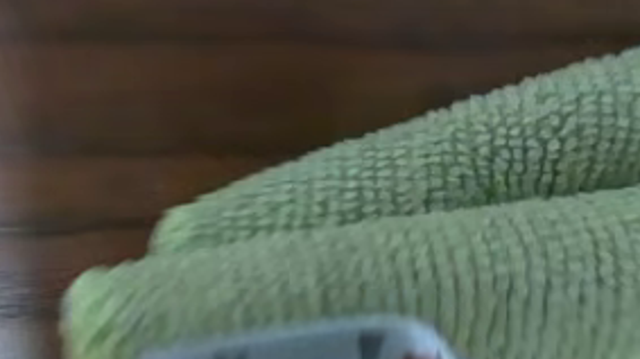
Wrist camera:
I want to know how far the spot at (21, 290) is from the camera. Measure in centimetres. 9.2 cm.
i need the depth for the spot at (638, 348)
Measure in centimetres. 7.5 cm.
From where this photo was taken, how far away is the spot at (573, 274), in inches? 2.9 in.
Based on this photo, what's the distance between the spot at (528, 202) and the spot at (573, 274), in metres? 0.010 m.
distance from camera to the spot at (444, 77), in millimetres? 93 mm.
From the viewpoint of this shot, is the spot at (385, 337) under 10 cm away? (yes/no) Yes.
